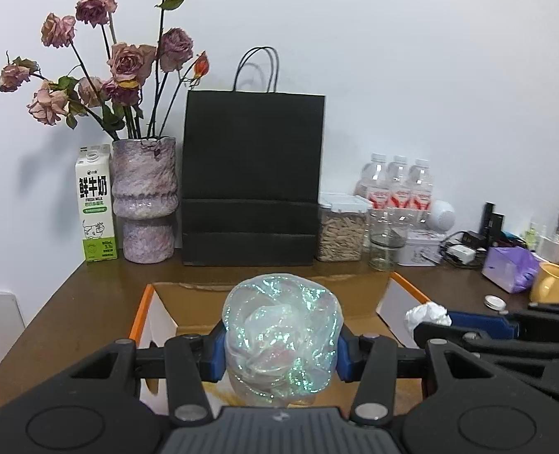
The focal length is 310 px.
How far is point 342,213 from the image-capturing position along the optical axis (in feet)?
1.937

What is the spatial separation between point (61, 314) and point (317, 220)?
1.556 ft

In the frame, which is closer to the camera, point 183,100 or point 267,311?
point 267,311

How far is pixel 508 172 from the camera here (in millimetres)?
745

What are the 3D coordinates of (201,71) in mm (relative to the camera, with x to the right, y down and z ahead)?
(-110, -221, 389)

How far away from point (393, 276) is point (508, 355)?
313 mm

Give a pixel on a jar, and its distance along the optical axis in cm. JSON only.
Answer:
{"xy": [341, 229], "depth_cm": 60.1}

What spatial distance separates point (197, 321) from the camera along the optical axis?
0.369m

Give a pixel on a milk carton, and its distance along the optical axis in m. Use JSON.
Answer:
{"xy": [95, 206], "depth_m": 0.527}

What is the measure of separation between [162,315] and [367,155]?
553mm

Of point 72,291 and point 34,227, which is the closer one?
point 72,291

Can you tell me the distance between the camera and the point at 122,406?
0.054m

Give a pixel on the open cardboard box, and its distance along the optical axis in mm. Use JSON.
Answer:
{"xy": [403, 301], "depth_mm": 379}

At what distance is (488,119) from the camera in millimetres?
689

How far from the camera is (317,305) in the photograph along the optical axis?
12.5 cm

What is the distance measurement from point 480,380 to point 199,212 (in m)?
0.531

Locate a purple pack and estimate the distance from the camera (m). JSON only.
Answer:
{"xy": [510, 270], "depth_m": 0.499}

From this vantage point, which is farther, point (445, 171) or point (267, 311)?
point (445, 171)

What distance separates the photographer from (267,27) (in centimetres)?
56.4

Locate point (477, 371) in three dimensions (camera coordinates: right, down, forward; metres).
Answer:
(0.059, 0.042, 0.070)

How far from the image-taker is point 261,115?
0.524 metres

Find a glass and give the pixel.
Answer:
[384, 239]

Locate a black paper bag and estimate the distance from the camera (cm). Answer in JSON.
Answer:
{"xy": [254, 181], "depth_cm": 55.0}
